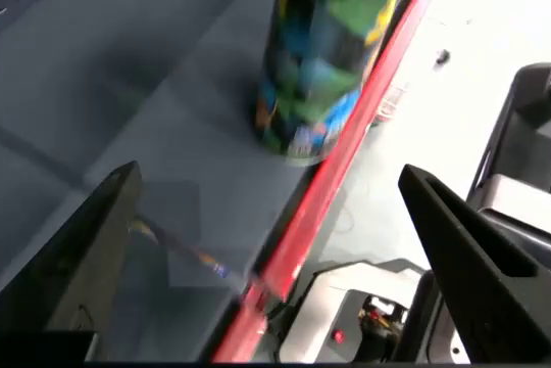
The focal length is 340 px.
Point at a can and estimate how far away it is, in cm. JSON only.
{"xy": [326, 35], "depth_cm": 15.1}
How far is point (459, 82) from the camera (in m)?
1.50
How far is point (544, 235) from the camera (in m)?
0.36
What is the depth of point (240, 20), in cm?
30.7
